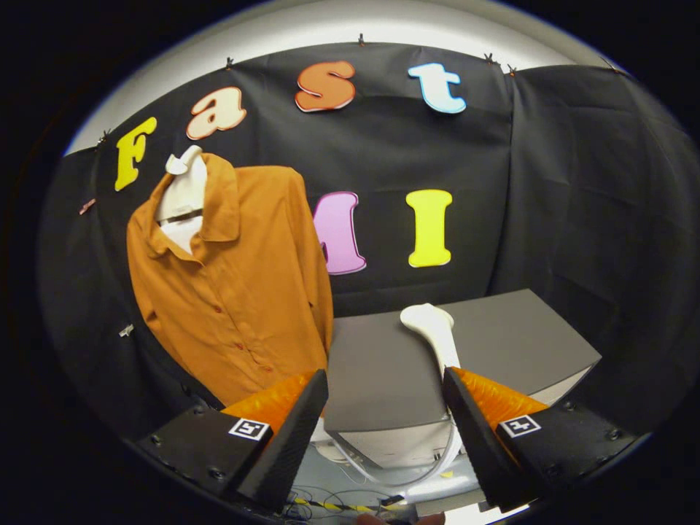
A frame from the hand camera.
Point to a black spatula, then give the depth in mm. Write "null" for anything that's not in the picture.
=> null
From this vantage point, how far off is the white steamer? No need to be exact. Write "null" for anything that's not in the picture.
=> 395 mm
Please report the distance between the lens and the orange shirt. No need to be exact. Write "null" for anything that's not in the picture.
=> 368 mm
